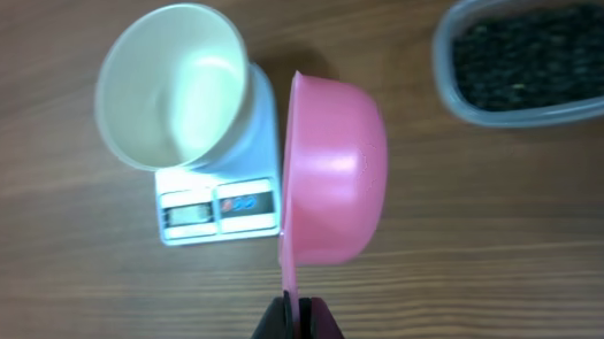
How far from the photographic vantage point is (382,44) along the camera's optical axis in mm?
412

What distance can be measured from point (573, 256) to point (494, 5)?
9.16 inches

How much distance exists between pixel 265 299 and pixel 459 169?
245 millimetres

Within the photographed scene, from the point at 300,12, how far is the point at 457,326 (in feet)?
1.248

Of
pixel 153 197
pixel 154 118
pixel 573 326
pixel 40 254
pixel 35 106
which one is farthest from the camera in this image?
pixel 35 106

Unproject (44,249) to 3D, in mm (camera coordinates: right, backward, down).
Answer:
(-356, -505, 111)

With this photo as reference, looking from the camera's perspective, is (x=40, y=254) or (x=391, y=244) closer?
(x=391, y=244)

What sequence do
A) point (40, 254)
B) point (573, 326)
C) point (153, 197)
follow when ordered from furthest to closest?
point (40, 254) → point (153, 197) → point (573, 326)

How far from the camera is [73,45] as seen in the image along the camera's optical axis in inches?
21.58

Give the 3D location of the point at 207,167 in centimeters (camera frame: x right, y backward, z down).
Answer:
(-10.2, -40.4, -0.2)

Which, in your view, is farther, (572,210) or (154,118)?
(154,118)

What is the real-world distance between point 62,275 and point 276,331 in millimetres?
535

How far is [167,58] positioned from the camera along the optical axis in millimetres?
413

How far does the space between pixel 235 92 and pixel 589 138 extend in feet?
1.139

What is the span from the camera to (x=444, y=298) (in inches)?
13.95

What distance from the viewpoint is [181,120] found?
0.427m

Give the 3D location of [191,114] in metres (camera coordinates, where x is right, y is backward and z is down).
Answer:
(-0.125, -0.424, -0.063)

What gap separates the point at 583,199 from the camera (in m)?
0.335

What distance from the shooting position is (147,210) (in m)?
0.466

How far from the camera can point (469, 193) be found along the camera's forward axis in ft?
1.190

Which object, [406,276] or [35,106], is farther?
[35,106]

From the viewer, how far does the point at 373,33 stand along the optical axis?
1.368ft

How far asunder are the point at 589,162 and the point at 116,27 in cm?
59.1
